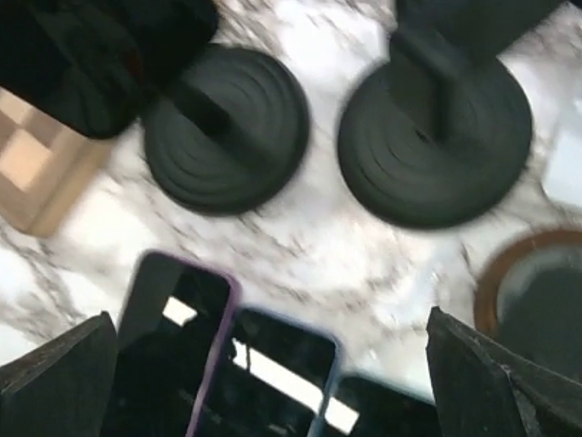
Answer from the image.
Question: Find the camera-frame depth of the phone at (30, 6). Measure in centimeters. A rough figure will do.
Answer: 18 centimeters

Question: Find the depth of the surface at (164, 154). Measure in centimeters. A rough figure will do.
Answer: 37 centimeters

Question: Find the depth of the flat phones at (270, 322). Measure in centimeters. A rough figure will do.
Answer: 34 centimeters

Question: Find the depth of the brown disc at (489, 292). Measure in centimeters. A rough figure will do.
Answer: 31 centimeters

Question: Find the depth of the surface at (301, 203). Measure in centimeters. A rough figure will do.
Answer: 35 centimeters

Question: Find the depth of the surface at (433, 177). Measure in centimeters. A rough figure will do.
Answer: 32 centimeters

